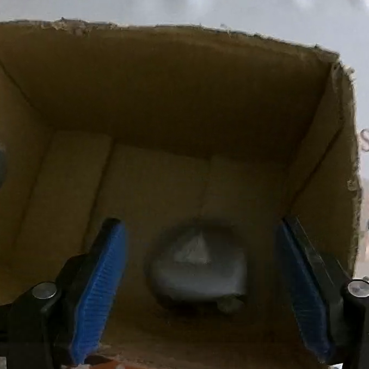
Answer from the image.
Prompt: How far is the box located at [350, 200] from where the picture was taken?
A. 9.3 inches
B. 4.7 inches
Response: B. 4.7 inches

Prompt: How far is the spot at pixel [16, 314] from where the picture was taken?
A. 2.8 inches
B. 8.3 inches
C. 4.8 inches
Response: A. 2.8 inches

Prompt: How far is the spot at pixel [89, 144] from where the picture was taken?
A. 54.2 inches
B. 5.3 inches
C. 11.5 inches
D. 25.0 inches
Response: C. 11.5 inches

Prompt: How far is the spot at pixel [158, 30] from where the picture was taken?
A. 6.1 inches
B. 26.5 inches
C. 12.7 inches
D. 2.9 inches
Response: A. 6.1 inches

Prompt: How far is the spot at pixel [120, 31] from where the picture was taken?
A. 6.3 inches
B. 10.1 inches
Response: A. 6.3 inches

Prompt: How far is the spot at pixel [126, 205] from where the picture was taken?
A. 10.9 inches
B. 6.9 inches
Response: A. 10.9 inches

